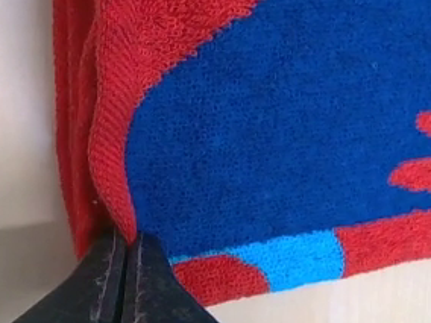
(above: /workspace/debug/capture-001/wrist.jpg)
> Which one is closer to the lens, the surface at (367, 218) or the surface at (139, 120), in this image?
the surface at (139, 120)
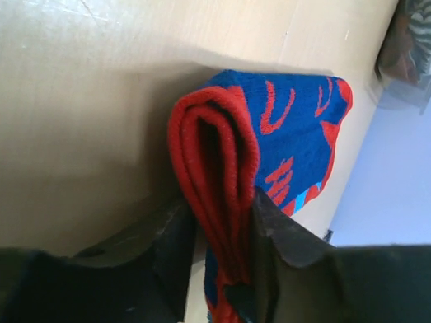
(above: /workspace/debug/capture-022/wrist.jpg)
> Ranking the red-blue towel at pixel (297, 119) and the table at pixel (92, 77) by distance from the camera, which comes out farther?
the red-blue towel
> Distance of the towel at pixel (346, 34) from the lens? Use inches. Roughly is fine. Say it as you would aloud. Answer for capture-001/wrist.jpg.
six inches
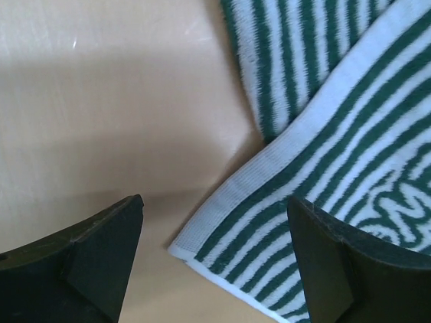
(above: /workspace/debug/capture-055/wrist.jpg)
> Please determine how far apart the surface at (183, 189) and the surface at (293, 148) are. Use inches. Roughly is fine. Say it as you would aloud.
three inches
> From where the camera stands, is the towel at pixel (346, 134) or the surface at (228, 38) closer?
the surface at (228, 38)
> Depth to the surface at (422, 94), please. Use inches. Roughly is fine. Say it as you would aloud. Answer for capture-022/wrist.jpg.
twenty inches
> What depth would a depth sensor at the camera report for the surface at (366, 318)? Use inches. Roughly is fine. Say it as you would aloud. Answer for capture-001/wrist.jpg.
eight inches
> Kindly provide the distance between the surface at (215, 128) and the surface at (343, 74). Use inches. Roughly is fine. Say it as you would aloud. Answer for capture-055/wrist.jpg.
three inches
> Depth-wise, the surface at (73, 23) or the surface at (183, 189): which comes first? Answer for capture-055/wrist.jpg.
the surface at (73, 23)
